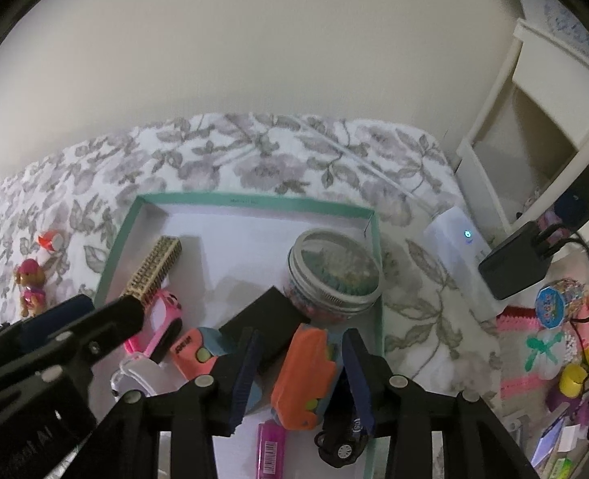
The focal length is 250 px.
(1) Quick check: how far is the teal-rimmed box near x=253, y=200 from the point at x=174, y=341?
Solution: Approx. 0.137 meters
(2) Need depth of the orange toy car near x=308, y=372 from the camera.
Solution: Approx. 0.131 meters
(3) Which object has the greater depth, the teal-rimmed box near x=253, y=200 or the point at x=174, y=341?
Solution: The teal-rimmed box near x=253, y=200
(4) Depth estimate for the point at x=323, y=54, please.
Solution: Approx. 0.277 meters
(5) Using depth, how far is the orange toy car near x=308, y=372 from the point at x=225, y=127?
Solution: Approx. 0.316 meters
(6) I need to know if the point at x=214, y=296 is closer than 0.38 meters to the camera. Write 1 for yes and 0 for no.
Solution: 1
